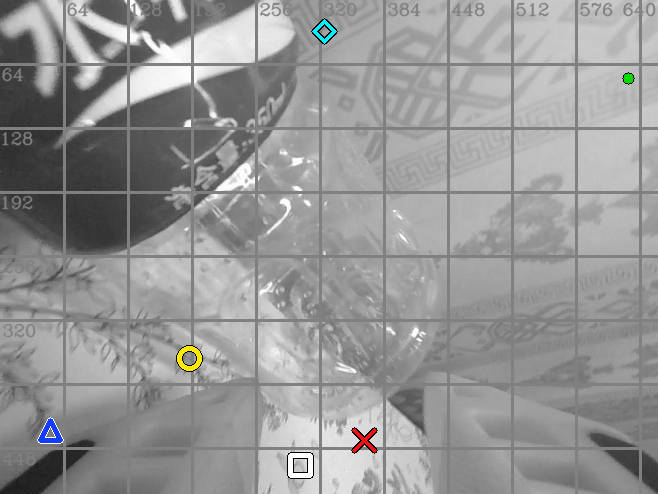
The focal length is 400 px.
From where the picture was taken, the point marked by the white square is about 0.14 meters away.
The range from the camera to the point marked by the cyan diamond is 0.10 meters.
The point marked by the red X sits 0.18 meters from the camera.
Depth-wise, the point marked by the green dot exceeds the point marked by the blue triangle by 0.03 meters.
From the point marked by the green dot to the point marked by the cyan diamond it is 0.08 meters.
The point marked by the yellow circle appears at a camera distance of 0.11 meters.
